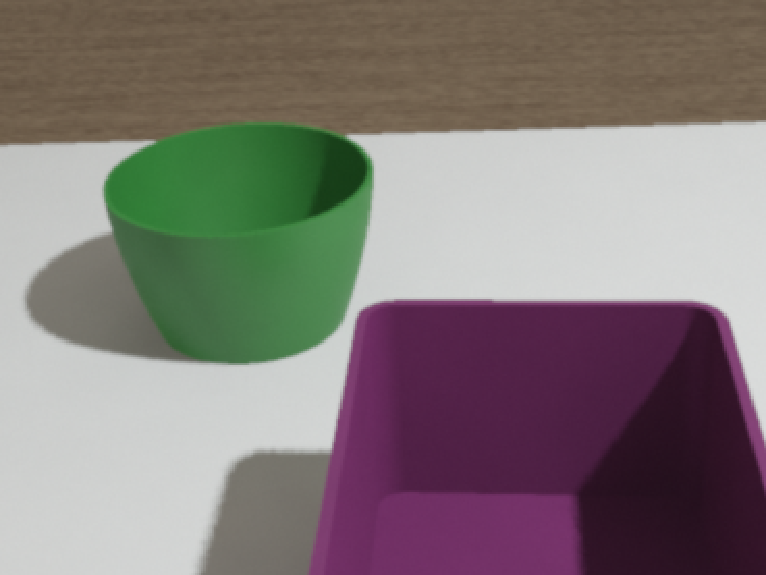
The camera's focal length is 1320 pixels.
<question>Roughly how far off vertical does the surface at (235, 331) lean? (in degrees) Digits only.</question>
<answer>16</answer>
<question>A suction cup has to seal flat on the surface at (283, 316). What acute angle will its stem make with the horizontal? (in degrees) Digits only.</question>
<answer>15</answer>
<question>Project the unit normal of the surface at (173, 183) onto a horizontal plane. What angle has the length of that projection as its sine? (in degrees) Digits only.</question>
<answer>80</answer>
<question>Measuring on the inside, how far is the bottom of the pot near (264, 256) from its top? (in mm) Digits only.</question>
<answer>90</answer>
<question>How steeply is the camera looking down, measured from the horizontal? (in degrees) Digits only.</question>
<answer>30</answer>
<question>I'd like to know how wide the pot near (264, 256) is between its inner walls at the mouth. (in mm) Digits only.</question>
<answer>147</answer>
